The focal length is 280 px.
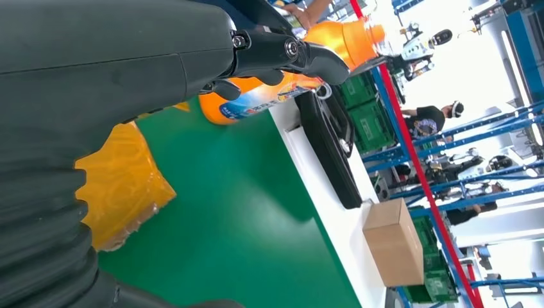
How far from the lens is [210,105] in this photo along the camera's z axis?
16.15 inches

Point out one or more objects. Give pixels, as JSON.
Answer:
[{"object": "bottle", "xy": [276, 90]}]
